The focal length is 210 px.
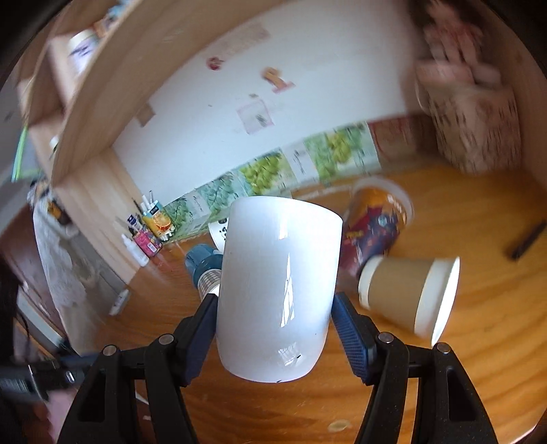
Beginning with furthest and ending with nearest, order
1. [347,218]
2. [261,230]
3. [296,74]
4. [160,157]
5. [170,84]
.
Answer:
[160,157] > [170,84] > [296,74] > [347,218] > [261,230]

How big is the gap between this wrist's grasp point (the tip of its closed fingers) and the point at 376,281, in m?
0.09

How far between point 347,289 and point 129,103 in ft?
2.11

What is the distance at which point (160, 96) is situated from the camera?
0.42 meters

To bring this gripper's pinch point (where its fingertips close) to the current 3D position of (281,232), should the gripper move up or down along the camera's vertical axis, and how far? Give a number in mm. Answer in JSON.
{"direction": "up", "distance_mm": 40}

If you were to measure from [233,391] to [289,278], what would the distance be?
0.18 m

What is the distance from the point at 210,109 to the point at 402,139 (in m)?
0.47

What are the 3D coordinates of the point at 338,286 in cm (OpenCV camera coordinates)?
(7.1, 5.1, 23.4)

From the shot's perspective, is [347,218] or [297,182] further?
[297,182]

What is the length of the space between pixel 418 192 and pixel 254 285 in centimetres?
33.4

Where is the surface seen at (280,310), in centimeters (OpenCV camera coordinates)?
(0.2, 2.9, 8.5)

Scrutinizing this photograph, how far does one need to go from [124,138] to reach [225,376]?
30.37 inches

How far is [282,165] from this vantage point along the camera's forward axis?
0.50 m

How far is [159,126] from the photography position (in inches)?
19.09

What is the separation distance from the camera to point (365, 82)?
1.039ft

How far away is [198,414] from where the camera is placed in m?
0.17

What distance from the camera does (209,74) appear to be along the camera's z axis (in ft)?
1.21

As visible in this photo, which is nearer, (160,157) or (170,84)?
(170,84)

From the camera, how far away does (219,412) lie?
0.544ft

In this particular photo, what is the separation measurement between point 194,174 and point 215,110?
21.4cm

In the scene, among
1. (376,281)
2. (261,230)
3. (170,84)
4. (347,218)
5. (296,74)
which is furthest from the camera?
(170,84)

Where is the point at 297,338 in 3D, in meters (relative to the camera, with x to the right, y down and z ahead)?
(0.009, 0.043, 0.087)

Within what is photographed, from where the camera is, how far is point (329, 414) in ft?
0.43

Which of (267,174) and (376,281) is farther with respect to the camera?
(267,174)

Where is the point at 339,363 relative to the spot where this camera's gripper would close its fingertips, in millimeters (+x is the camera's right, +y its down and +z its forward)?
(56, 75, 37)

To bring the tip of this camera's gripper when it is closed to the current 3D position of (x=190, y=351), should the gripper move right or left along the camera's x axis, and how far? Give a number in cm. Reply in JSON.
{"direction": "left", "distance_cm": 3.5}

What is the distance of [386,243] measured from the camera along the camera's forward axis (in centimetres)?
19.4
